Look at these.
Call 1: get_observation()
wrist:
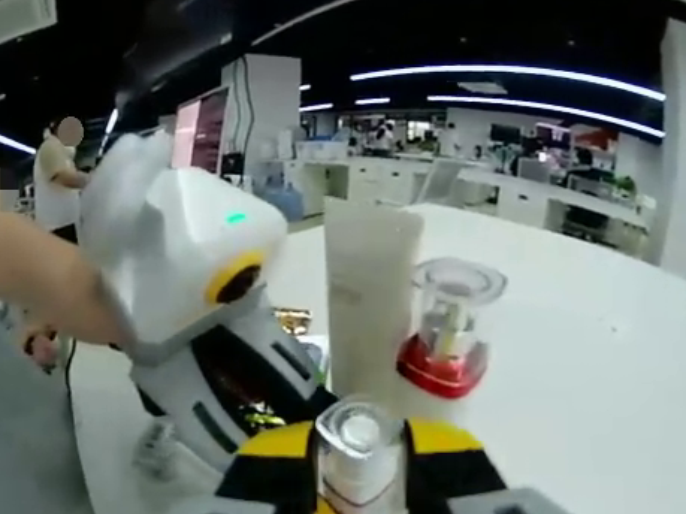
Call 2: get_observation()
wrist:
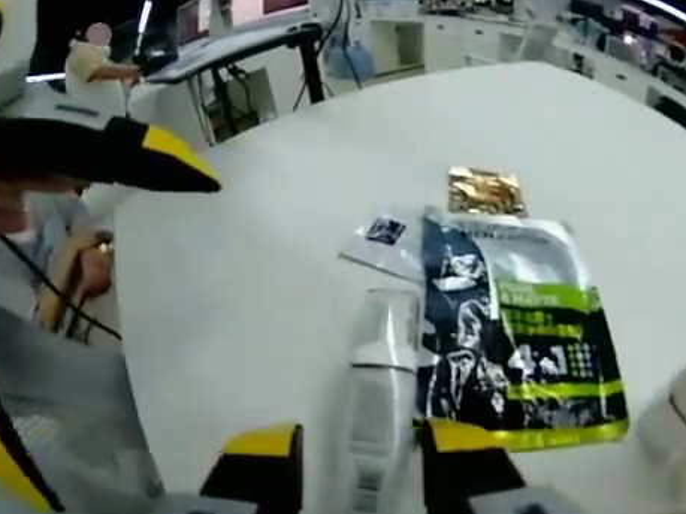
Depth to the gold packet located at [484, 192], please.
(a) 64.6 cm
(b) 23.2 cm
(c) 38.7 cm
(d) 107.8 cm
(b)
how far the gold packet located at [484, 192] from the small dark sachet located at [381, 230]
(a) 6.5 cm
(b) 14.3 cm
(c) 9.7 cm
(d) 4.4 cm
(c)
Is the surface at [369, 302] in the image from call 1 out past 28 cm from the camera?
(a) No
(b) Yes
(a)
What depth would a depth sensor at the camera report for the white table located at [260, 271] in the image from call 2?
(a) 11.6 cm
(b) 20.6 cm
(b)
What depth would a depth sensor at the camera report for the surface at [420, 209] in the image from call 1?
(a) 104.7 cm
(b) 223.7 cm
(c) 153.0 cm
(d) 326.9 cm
(a)
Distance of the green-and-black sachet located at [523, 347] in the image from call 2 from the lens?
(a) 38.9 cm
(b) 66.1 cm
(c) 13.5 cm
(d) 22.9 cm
(c)
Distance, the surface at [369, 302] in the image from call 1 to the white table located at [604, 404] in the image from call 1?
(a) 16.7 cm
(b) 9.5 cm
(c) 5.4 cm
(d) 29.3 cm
(d)
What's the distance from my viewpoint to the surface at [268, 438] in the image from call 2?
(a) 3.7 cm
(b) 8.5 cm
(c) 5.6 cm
(b)
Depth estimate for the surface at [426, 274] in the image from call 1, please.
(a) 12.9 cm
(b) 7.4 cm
(a)
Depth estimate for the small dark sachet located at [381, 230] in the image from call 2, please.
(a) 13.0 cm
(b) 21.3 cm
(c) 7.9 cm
(b)
